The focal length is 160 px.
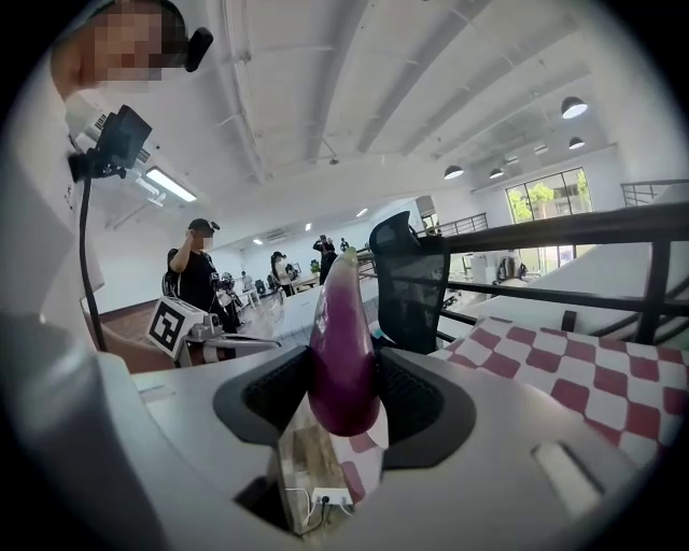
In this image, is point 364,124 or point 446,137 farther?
point 446,137

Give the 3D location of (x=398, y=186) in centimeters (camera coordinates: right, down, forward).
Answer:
(157.4, -240.9, 427.0)

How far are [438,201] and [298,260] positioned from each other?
4914 millimetres

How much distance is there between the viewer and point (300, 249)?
201.62 inches

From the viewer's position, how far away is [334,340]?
9.6cm

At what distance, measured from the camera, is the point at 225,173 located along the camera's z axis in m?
2.719

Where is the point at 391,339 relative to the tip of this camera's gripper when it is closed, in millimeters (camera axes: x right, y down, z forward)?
(272, 340, 750)

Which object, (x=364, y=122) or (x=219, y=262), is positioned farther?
(x=219, y=262)

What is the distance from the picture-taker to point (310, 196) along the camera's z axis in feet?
12.385

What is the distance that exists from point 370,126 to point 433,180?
9.213 feet

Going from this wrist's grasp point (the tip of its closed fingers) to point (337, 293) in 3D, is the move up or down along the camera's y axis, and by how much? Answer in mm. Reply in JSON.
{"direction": "up", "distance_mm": 37}

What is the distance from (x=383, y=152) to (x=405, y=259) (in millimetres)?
4610

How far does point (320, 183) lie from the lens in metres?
3.790

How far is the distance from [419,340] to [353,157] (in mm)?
4461

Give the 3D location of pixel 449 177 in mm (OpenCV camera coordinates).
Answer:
(2596, -2300, 3283)

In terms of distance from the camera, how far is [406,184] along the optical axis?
14.179 feet

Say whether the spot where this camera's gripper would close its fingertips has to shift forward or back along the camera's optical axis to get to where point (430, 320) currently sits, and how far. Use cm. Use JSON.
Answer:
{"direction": "forward", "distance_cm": 48.6}

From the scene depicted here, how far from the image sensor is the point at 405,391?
0.214 feet

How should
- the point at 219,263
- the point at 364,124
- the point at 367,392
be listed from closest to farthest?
the point at 367,392, the point at 364,124, the point at 219,263

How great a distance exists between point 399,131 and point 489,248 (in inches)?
172.48

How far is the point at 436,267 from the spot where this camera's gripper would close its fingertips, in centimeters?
57.5

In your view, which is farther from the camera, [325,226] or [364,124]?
[325,226]

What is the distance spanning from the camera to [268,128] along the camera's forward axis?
2.143 metres

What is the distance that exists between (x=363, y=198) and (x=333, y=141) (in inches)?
62.47

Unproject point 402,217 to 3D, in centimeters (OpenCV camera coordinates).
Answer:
(24.3, -22.0, 64.6)

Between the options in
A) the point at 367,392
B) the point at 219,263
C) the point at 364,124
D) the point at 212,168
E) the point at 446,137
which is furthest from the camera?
the point at 219,263

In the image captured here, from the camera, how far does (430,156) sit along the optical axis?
411.5 cm
